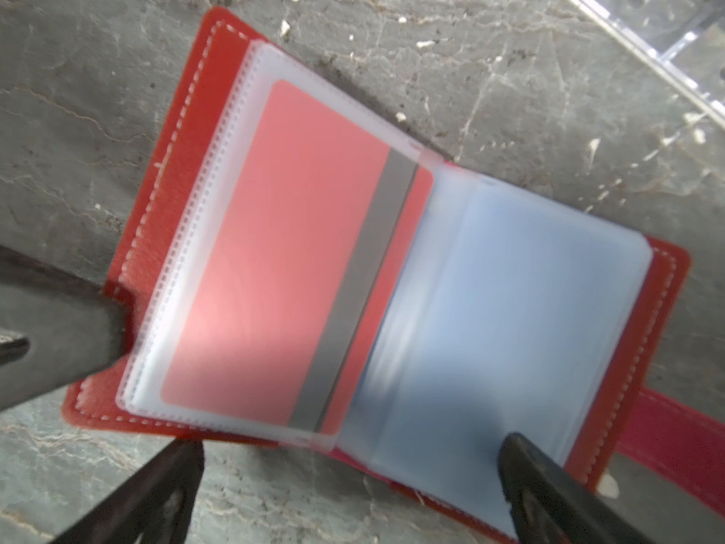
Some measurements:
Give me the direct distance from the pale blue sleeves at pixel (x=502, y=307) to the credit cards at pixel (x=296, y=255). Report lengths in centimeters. About 6.6cm.
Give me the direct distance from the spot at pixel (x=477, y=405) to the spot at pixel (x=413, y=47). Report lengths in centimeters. About 11.8cm.
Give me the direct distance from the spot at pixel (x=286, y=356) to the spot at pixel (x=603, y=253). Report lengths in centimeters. About 10.1cm.
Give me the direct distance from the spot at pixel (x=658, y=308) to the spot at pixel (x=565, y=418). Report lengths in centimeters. About 4.3cm.
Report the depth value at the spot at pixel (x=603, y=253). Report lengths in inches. Roughly 3.8in.
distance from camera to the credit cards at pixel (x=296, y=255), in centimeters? The credit cards at pixel (x=296, y=255) sits about 8.4cm away.
